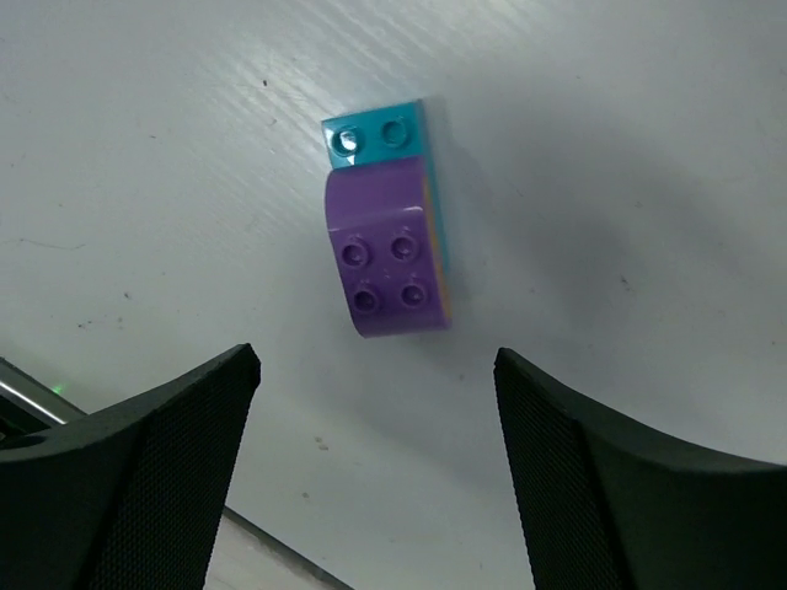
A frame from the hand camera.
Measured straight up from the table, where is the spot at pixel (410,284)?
It's 40 mm up.

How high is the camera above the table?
It's 178 mm up.

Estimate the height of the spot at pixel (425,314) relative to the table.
It's 37 mm up.

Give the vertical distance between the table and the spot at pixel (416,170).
It's 29 mm up.

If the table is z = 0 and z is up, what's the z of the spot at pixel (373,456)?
Its height is 0 mm.

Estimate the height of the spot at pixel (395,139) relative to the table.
Its height is 22 mm.

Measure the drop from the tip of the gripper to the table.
I'd estimate 54 mm.

